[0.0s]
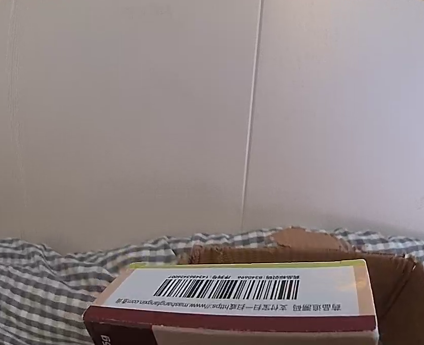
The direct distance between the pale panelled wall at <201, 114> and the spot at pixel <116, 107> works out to 12 centimetres.
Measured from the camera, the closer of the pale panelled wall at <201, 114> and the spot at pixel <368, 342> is the spot at pixel <368, 342>.
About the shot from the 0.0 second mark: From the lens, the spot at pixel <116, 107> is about 42 centimetres away.
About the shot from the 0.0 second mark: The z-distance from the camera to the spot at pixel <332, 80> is 39 centimetres.
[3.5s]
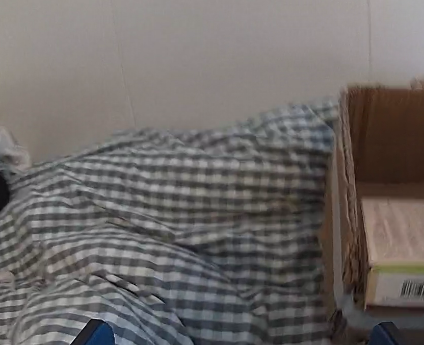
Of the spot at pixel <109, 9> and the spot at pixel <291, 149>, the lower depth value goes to the spot at pixel <291, 149>.
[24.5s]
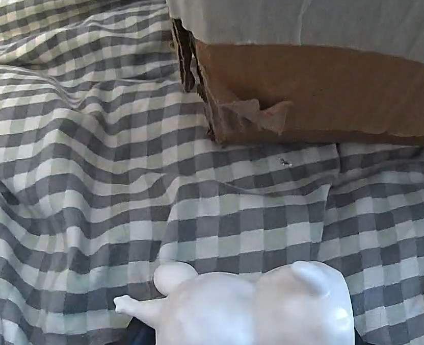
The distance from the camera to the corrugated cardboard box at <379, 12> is 7 centimetres.
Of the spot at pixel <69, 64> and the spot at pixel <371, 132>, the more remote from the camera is the spot at pixel <69, 64>.
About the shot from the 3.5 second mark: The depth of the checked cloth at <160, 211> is 40 centimetres.
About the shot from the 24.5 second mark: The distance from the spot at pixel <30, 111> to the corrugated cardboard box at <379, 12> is 17 centimetres.
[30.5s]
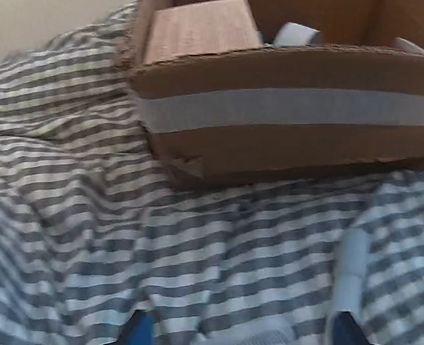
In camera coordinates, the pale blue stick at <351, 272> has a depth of 17 centimetres.
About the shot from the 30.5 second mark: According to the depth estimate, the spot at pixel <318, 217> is 23 centimetres from the camera.
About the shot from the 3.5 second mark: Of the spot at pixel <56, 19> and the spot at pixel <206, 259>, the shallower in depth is the spot at pixel <206, 259>.
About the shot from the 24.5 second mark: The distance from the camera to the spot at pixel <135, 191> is 16 centimetres.
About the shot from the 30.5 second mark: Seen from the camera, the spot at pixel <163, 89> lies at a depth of 17 centimetres.
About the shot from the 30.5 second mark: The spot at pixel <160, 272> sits 20 centimetres from the camera.
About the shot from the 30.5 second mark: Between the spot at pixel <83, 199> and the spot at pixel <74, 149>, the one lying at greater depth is the spot at pixel <74, 149>.
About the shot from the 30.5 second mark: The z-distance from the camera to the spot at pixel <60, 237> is 23 centimetres.
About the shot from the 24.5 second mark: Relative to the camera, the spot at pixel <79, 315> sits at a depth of 11 centimetres.
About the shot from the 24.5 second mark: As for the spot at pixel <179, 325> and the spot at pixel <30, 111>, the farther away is the spot at pixel <30, 111>.
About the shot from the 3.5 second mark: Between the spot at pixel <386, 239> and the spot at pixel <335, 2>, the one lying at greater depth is the spot at pixel <335, 2>.
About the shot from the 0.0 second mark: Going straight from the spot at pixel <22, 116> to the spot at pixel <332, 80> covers 46 centimetres.
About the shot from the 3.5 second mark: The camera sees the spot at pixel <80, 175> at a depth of 43 centimetres.
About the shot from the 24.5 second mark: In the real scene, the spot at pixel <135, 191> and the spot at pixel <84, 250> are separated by 4 centimetres, point to point.
